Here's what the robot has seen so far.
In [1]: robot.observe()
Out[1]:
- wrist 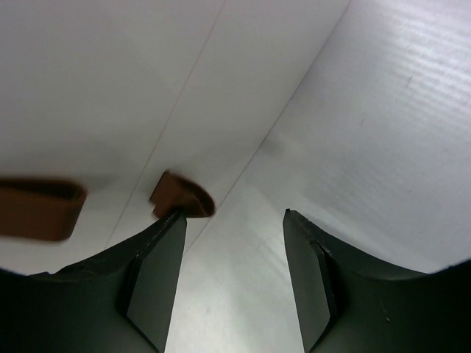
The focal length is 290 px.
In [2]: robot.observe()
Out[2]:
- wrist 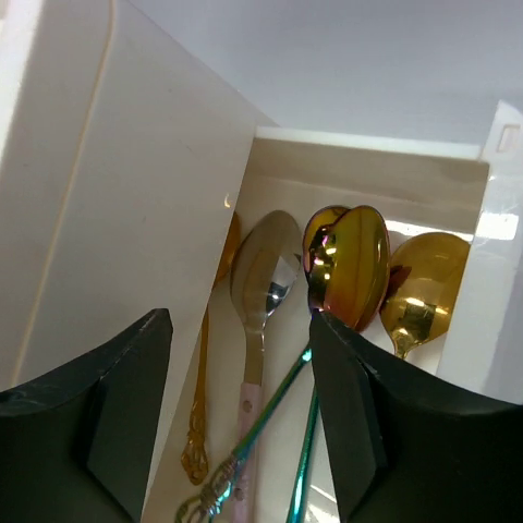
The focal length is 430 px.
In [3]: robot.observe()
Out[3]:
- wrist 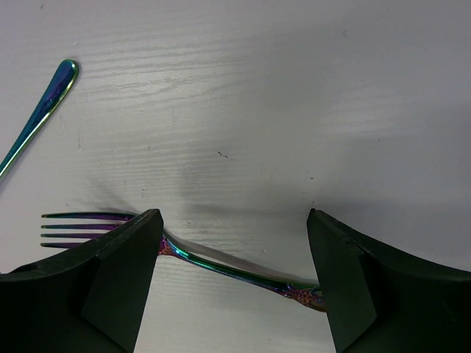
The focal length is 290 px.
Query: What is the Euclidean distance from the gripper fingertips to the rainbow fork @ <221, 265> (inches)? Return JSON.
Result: {"result_in": 1.5}
